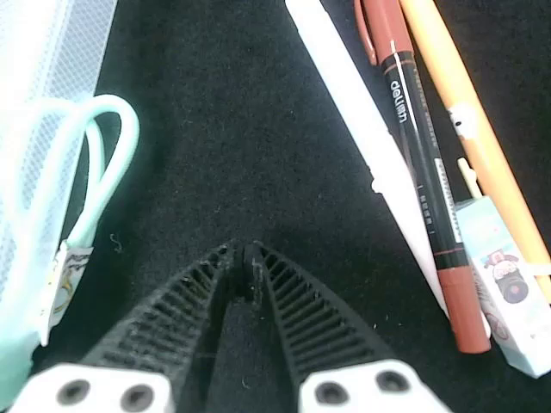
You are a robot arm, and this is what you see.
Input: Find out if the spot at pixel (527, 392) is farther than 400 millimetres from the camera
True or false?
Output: false
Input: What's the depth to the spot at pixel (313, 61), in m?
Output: 0.161 metres
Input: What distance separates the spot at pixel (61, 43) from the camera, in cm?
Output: 14.8 centimetres
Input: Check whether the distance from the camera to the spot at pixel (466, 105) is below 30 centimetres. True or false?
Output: true
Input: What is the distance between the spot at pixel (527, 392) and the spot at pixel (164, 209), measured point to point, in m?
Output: 0.157 metres
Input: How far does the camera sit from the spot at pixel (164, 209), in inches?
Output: 6.1 inches
